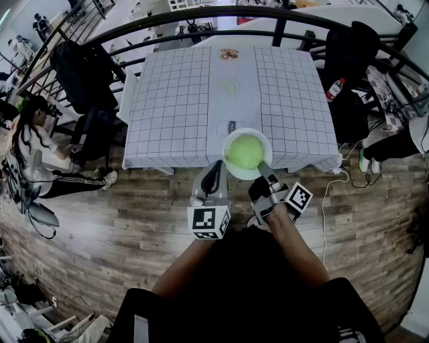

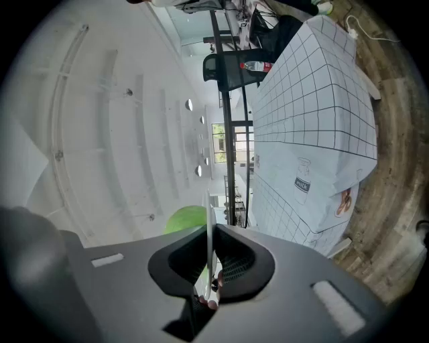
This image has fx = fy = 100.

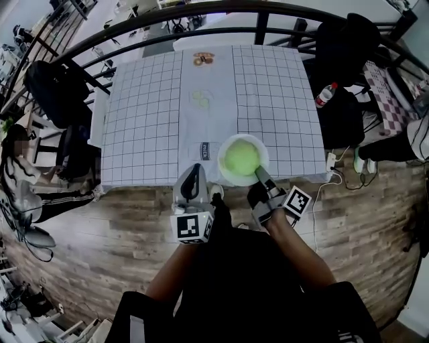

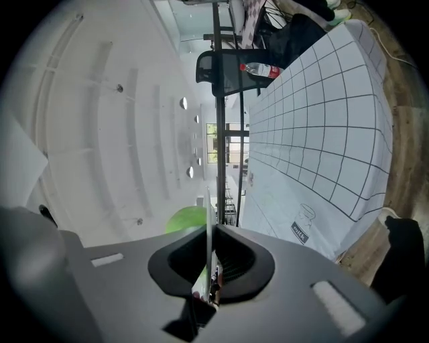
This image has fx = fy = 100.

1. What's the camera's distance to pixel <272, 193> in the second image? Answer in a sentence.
As far as I can tell, pixel <272, 193> in the second image is 58.0 cm from the camera.
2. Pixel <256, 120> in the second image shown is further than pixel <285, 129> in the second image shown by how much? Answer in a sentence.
Pixel <256, 120> in the second image shown sits deeper in the scene than pixel <285, 129> in the second image shown, by 34.6 cm.
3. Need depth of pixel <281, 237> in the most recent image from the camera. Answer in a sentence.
The camera depth at pixel <281, 237> in the most recent image is 34.7 cm.
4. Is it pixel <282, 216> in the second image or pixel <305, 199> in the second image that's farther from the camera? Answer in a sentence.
As for pixel <282, 216> in the second image and pixel <305, 199> in the second image, the farther away is pixel <282, 216> in the second image.
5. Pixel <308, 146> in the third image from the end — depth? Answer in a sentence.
The range from the camera to pixel <308, 146> in the third image from the end is 27.2 cm.
